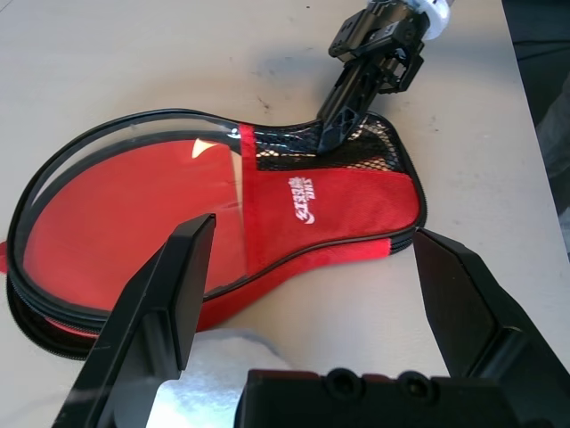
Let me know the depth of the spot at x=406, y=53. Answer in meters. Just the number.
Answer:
0.251
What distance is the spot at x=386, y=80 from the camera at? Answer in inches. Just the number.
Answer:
10.5
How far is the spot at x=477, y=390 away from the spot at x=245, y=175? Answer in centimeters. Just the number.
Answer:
23.0
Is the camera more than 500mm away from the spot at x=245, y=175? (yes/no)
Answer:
no
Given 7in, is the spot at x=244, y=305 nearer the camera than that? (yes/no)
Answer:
no
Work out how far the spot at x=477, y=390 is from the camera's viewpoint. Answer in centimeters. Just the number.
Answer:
6.0
